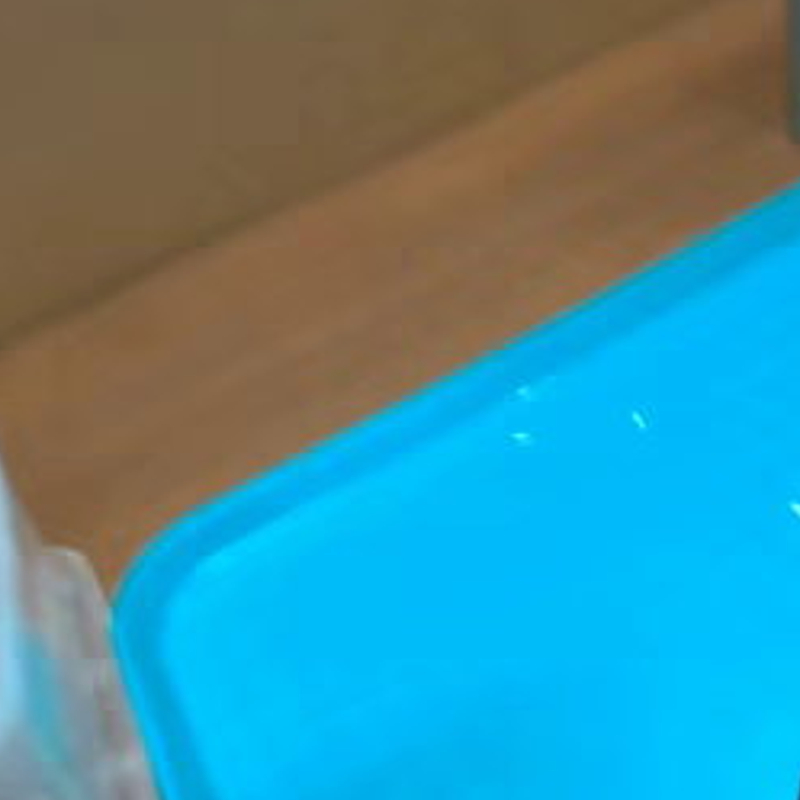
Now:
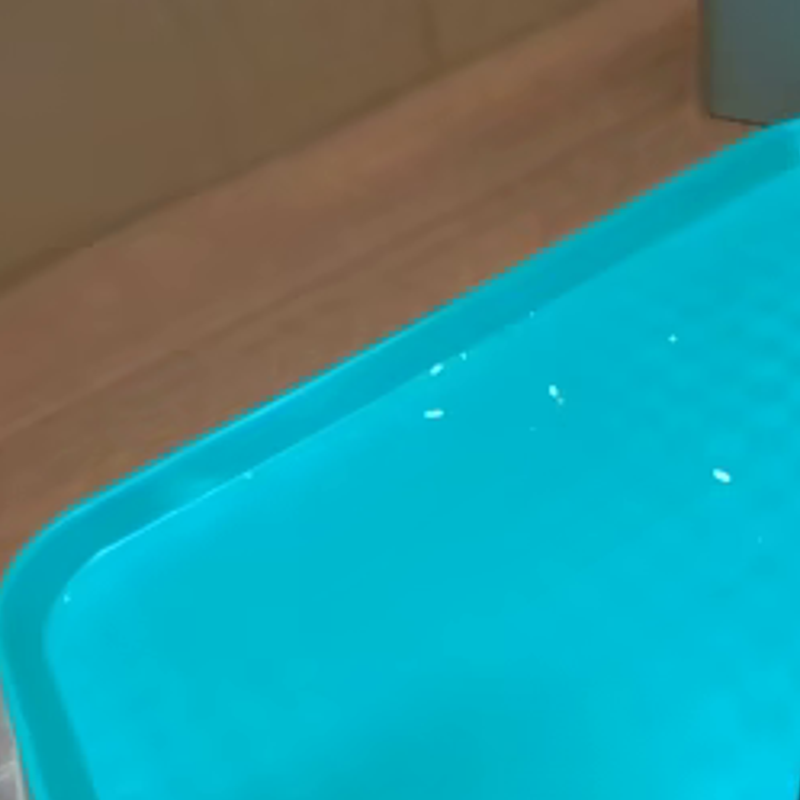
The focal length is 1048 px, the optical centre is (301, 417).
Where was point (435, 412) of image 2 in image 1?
[521, 433]
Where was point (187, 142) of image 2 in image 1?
[281, 157]
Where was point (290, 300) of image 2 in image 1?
[382, 317]
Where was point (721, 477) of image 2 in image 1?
[798, 508]
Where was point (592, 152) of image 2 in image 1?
[677, 175]
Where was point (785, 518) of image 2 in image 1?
out of view
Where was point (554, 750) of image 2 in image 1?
[636, 761]
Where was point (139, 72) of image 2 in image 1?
[237, 91]
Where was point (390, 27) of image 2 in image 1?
[478, 44]
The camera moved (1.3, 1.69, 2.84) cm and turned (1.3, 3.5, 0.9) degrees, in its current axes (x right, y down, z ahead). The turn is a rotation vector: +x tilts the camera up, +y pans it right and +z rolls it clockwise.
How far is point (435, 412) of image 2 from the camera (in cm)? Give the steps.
Same point in image 1: (521, 433)
Lens distortion: small
Corrected for the turn = (521, 433) rotated by (-1.3, -3.5, -0.9) degrees = (455, 454)
Disparity in y = 454 - 412 = 42 px
Pixels from centre = 454 - 417 = 37 px
Depth = (focal length * move down - pixels from centre * move ahead) / disparity = (1048 * 1.69 - 37 * 2.84) / 42 = (1771.12 - 105.08) / 42 = 1666.04 / 42 = 39.7 cm
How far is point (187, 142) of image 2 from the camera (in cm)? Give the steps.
Same point in image 1: (281, 157)
Lens distortion: small
Corrected for the turn = (281, 157) rotated by (-1.3, -3.5, -0.9) degrees = (213, 182)
Disparity in y = 182 - 142 = 40 px
Pixels from centre = 182 - 417 = -235 px
Depth = (focal length * move down - pixels from centre * move ahead) / disparity = (1048 * 1.69 - (-235) * 2.84) / 40 = (1771.12 - (-667.4)) / 40 = 2438.52 / 40 = 61.0 cm
